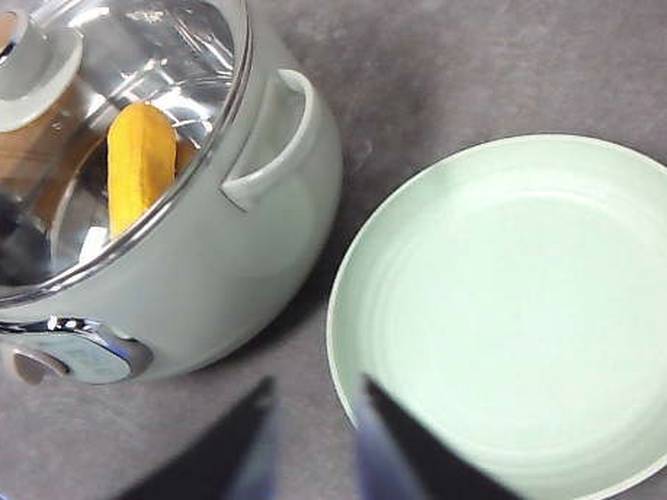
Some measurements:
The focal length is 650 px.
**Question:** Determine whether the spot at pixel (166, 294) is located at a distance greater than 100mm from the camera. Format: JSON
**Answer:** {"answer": true}

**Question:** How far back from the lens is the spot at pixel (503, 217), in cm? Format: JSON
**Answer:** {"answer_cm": 37.3}

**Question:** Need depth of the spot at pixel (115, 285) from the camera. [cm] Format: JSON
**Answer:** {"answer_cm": 31.3}

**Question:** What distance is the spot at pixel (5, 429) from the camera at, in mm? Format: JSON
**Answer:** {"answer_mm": 464}

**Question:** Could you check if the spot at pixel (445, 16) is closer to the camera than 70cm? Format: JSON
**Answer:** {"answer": true}

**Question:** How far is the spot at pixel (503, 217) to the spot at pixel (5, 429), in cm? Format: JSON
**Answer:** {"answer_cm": 37.4}

